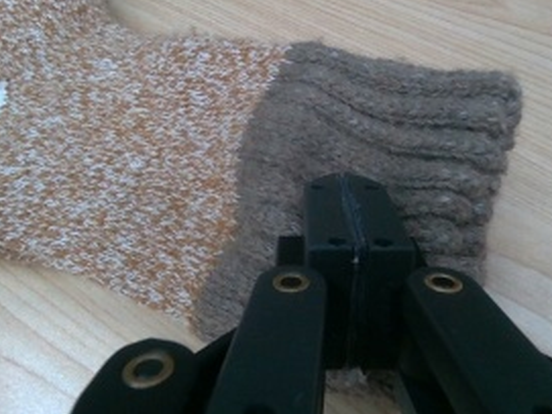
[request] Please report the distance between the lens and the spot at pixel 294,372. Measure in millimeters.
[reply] around 54 mm
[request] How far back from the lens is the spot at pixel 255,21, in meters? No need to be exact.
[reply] around 0.19 m
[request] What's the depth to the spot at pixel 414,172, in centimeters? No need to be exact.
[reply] around 11 cm
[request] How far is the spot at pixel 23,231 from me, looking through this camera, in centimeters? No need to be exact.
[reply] around 13 cm
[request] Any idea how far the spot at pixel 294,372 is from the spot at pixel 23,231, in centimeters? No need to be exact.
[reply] around 10 cm
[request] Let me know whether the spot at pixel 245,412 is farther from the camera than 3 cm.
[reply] yes
